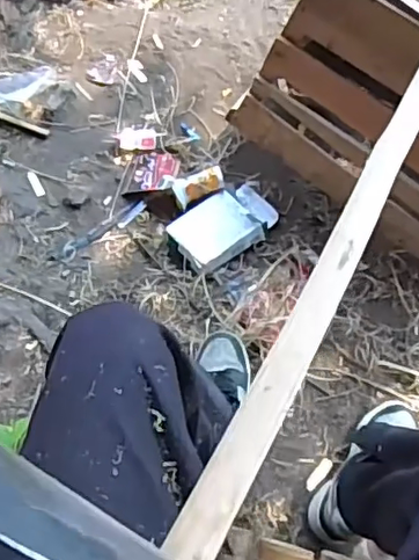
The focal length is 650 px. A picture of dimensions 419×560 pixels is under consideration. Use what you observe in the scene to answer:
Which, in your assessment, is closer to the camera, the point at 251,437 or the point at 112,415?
the point at 251,437

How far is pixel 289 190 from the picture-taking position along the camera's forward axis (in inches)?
47.65

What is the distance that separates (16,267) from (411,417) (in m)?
0.67

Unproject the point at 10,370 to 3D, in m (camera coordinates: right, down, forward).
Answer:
(-0.299, 0.135, 0.959)

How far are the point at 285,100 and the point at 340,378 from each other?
46.4cm

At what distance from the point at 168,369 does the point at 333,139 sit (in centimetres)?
62.9

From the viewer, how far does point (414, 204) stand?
3.596ft

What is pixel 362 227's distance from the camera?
0.49 metres

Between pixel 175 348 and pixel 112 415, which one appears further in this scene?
pixel 175 348

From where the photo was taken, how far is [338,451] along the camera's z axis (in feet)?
3.46

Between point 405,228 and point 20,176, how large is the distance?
2.280 feet

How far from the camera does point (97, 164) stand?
1.18m

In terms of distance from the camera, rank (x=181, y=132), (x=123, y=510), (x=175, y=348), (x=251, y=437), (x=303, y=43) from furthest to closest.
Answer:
(x=181, y=132) → (x=303, y=43) → (x=175, y=348) → (x=123, y=510) → (x=251, y=437)

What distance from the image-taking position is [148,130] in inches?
47.82

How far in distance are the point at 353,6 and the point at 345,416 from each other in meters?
0.62

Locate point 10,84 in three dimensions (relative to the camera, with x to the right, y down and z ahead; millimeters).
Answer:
(-381, -375, 1185)

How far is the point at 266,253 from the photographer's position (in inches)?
45.27

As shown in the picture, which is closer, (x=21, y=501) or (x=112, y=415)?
(x=21, y=501)

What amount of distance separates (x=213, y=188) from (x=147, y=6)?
0.47 metres

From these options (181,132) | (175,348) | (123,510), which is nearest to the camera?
(123,510)

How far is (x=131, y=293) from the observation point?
1.09 metres

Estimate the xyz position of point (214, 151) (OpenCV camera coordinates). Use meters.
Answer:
(0.009, -0.248, 1.232)

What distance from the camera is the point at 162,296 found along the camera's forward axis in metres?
1.09
